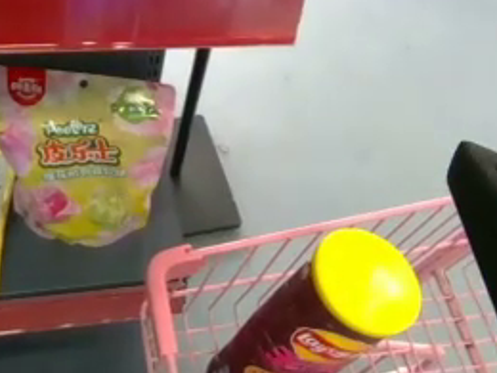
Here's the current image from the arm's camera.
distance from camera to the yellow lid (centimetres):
37.0
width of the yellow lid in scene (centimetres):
6.7
